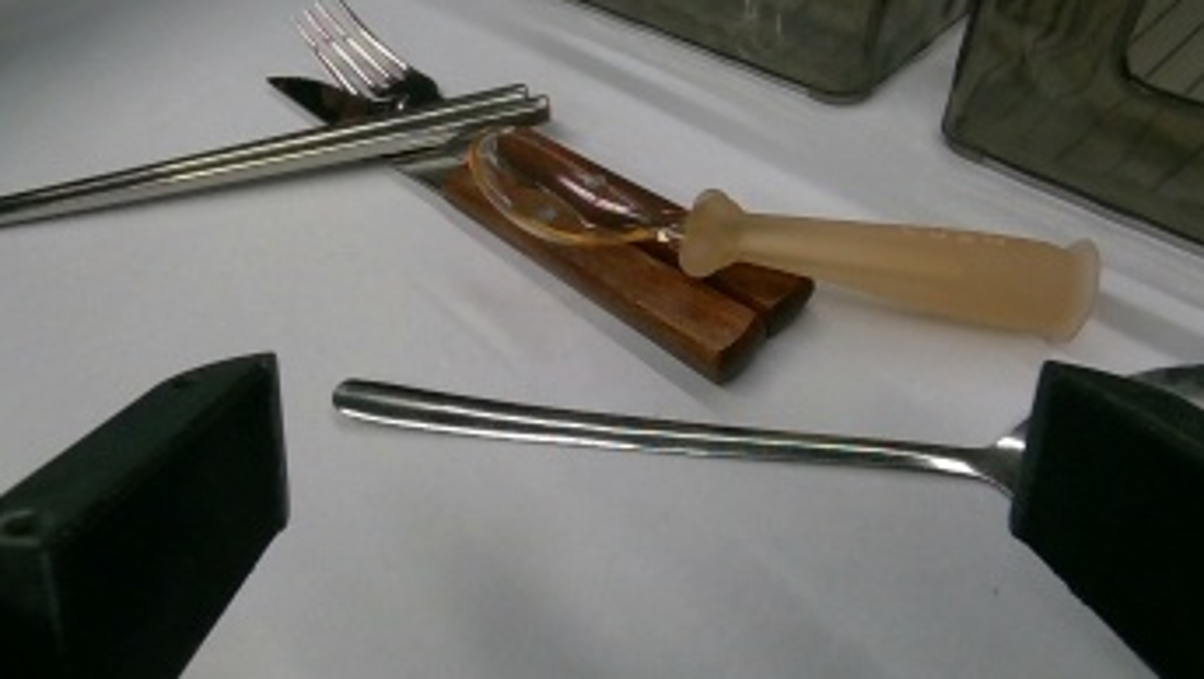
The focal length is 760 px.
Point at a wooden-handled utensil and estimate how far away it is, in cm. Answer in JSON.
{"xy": [635, 260], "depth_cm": 17.2}
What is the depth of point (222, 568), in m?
0.073
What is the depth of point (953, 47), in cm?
22.1
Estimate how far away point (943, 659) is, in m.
0.118
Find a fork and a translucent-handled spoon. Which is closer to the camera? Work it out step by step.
Fork: pixel (355, 57), depth ~ 27.1 cm
Translucent-handled spoon: pixel (897, 260), depth ~ 15.1 cm
Comparison: 15.1 < 27.1
Closer: translucent-handled spoon
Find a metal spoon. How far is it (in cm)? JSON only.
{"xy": [652, 432], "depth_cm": 15.3}
